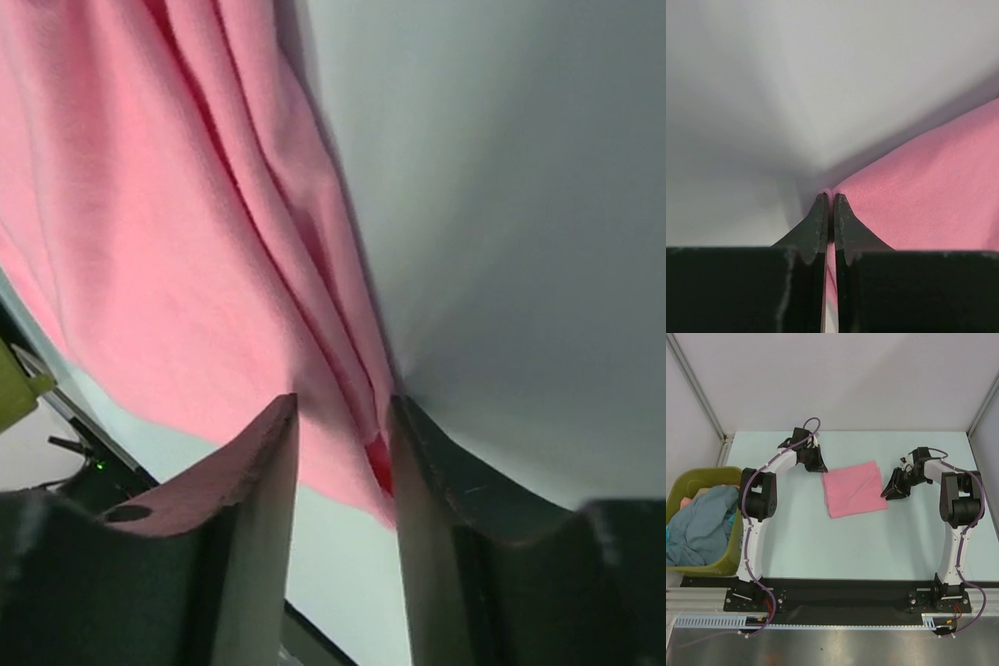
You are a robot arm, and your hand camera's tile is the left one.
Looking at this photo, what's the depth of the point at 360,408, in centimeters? 16.7 cm.
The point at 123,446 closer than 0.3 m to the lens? No.
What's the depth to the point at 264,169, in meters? 0.141 m.
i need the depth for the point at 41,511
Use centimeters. 4.0 cm.
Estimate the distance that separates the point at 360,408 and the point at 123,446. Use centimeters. 47.1 cm.
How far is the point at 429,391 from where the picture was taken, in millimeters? 159 mm.
